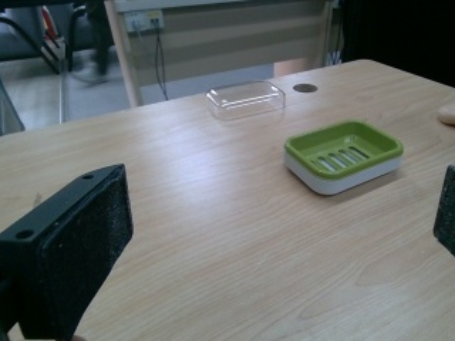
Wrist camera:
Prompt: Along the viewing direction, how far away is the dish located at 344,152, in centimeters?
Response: Roughly 40.0 centimeters

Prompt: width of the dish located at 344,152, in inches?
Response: Roughly 5.3 inches

